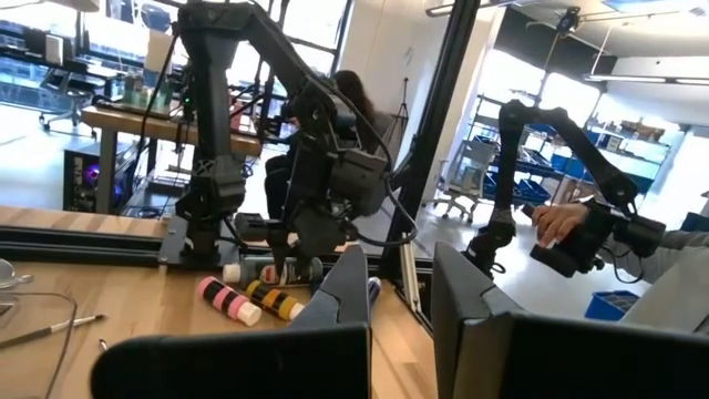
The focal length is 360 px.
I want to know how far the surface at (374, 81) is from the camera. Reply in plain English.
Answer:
Depth: 4.4m.
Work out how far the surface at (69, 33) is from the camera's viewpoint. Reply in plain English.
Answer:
It's about 3.0m away.
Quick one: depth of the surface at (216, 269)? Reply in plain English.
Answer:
The depth is 0.6m.
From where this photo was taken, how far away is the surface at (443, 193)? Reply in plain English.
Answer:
That's 4.3m.
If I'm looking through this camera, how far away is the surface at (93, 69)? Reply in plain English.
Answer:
Looks like 3.2m.
